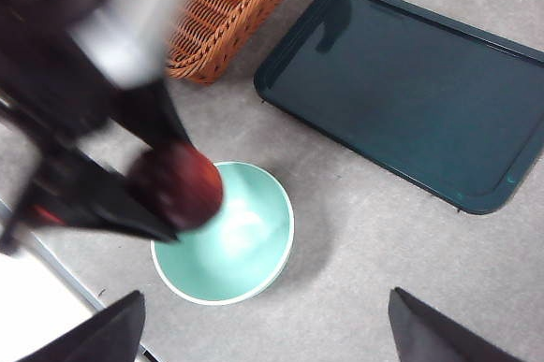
If the plum gets towed away from the middle of the image, which side goes last, left or right?
right
To slip past the plum without contact, should the gripper travel along the right or left part of the frame?
right
